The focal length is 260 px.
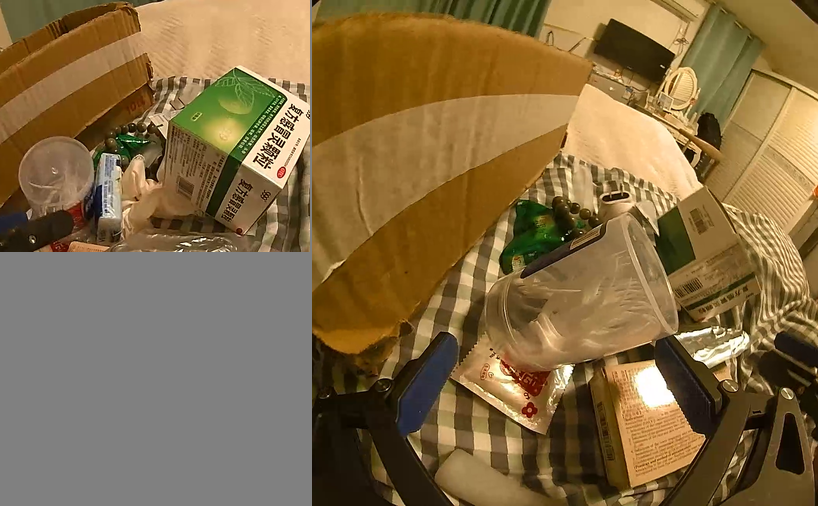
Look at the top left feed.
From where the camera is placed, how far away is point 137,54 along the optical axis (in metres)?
0.330

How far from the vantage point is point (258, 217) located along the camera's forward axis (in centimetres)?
15.2

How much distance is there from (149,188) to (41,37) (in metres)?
0.380

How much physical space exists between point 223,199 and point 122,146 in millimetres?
145

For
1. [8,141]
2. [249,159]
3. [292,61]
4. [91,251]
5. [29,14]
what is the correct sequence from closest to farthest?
1. [249,159]
2. [91,251]
3. [8,141]
4. [292,61]
5. [29,14]

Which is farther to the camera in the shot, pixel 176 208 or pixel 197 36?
pixel 197 36

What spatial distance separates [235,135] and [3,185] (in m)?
0.228

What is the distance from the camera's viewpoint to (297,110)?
16.9cm

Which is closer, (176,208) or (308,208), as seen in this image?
(308,208)

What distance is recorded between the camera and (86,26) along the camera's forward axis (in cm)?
27.0

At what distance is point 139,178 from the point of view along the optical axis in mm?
217

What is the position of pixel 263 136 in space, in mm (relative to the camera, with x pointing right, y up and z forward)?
(64, -5, 149)

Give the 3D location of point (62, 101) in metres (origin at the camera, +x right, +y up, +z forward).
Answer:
(-0.100, 0.030, 0.272)

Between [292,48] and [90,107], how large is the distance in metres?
0.329

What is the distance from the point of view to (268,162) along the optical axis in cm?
13.7

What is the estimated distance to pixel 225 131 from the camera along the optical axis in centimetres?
15.1

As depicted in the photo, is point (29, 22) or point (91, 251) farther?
point (29, 22)

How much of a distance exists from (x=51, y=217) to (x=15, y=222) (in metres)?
0.033

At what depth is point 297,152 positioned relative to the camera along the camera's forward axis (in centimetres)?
14.3

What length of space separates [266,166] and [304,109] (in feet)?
0.229

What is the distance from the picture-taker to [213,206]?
0.581 feet

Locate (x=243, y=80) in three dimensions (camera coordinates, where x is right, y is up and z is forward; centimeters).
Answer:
(6.2, 3.5, 18.5)

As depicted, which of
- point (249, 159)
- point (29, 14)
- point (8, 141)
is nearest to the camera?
point (249, 159)
